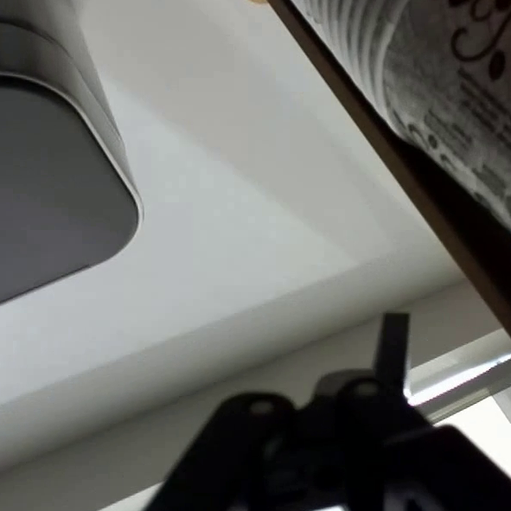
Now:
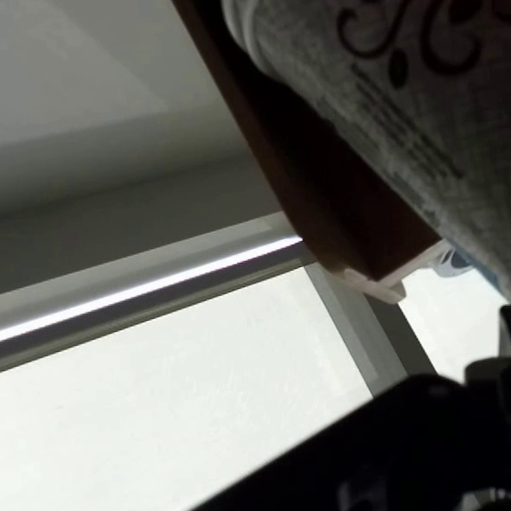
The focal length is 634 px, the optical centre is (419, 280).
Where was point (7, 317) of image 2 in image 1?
hidden
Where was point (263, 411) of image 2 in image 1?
out of view
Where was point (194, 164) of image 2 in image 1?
[381, 309]
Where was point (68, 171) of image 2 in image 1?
[278, 331]
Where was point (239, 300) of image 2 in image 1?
hidden
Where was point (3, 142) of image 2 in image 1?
[228, 314]
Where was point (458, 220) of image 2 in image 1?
moved
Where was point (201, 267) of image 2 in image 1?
hidden
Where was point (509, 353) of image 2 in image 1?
on the gripper
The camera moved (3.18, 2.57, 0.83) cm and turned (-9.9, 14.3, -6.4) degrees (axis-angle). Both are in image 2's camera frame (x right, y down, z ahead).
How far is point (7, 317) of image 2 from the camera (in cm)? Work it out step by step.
Match in image 1: hidden, so can't triangulate
Estimated depth ≈ 76.1 cm
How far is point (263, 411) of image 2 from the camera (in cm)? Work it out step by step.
Match in image 1: out of view, so can't triangulate
Estimated depth ≈ 85.8 cm
